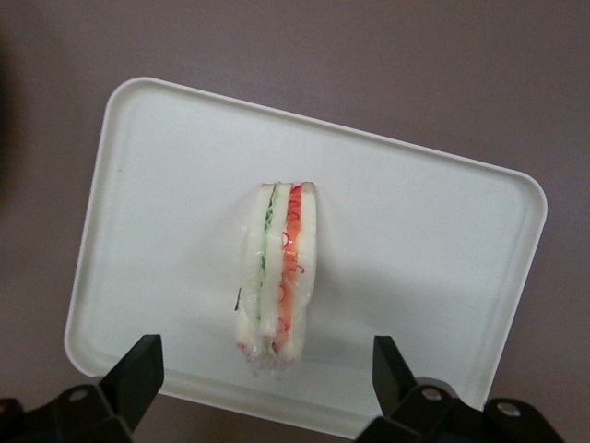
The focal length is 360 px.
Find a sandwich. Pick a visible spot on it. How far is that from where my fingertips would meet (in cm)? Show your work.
Where the fingertips would meet: pixel (271, 340), depth ≈ 16.3 cm
Sandwich: pixel (277, 277), depth ≈ 24.1 cm
Ahead = object depth − fingertip depth = 24.1 − 16.3 = 7.8 cm
Right of the fingertips ≈ -0.1 cm
Down from the fingertips ≈ -1.8 cm
Straight-line distance = √(ahead² + right² + down²) = √(7.8² + (-0.1)² + (-1.8)²) = 8.0 cm
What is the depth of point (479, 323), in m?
0.318
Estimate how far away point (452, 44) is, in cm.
29.5
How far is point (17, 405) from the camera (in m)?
0.107
